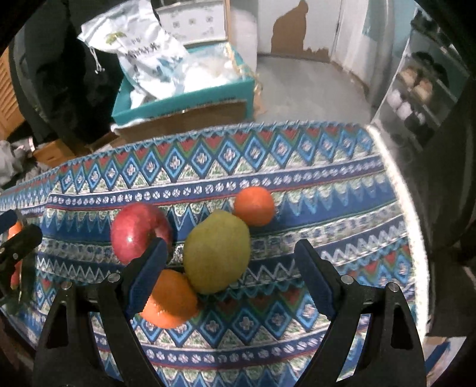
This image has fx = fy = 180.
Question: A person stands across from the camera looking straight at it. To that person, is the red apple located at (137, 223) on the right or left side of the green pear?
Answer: Right

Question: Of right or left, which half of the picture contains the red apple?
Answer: Left

